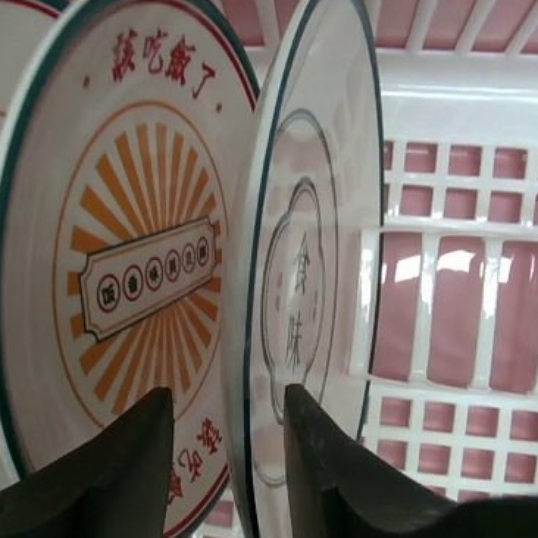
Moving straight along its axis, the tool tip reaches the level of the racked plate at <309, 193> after 70 millimeters.
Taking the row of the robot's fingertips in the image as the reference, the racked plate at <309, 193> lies above it.
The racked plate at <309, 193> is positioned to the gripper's right.
